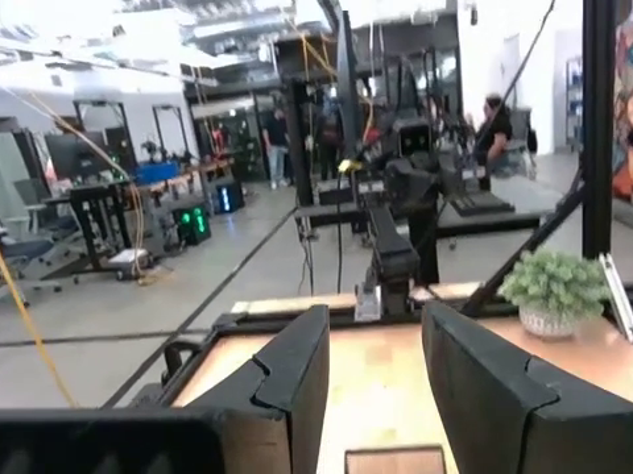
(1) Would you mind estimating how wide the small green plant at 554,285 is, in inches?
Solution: 3.9 in.
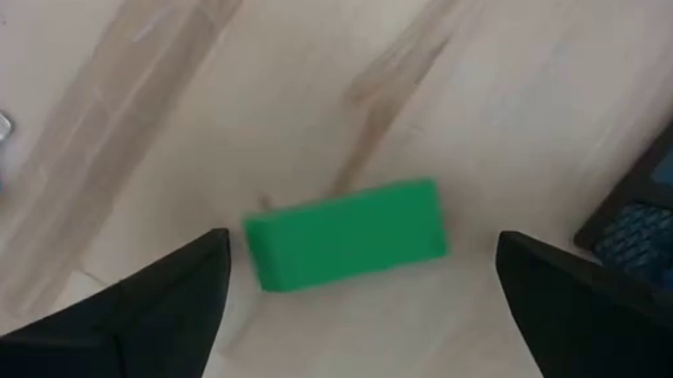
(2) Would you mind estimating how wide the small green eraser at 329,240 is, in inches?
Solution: 0.8 in.
